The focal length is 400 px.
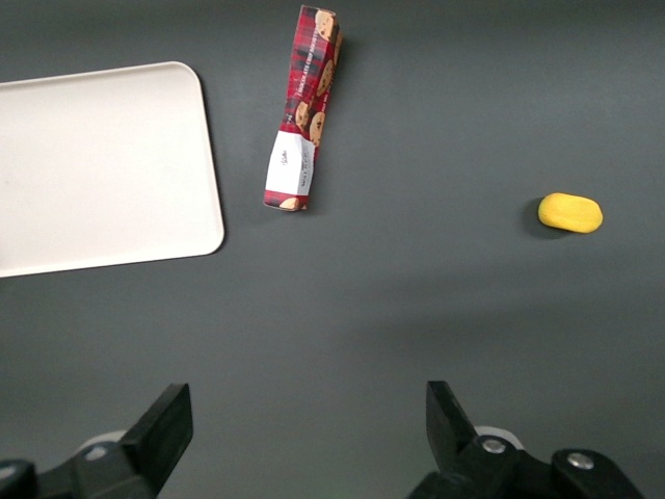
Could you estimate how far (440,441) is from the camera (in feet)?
0.416

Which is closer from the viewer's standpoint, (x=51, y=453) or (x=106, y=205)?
(x=106, y=205)

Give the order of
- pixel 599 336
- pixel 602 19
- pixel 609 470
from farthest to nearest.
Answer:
1. pixel 599 336
2. pixel 602 19
3. pixel 609 470

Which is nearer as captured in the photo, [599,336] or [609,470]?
[609,470]

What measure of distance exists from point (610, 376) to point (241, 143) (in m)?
0.621

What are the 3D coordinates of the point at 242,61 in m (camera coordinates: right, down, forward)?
(-0.123, -0.255, 0.530)

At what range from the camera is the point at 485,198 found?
546 millimetres

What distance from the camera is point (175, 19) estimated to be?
1.715 ft

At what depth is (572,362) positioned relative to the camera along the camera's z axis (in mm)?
580

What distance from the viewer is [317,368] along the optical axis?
592 millimetres

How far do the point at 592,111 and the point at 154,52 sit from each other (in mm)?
581

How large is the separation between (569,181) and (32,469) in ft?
1.983

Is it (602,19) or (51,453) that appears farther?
(51,453)

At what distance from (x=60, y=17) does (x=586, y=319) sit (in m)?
0.824

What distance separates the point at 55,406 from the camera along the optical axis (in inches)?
24.27

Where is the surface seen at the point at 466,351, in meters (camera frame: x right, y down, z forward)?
(0.189, 0.140, 0.581)

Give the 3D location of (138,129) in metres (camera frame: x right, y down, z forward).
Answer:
(-0.270, -0.172, 0.549)

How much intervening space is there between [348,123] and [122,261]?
37.5cm

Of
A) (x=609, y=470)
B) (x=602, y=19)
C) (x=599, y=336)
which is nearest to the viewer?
(x=609, y=470)

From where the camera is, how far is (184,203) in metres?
0.563

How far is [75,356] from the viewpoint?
1.974ft

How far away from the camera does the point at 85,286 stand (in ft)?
1.916

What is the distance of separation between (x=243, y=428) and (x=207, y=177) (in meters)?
0.379
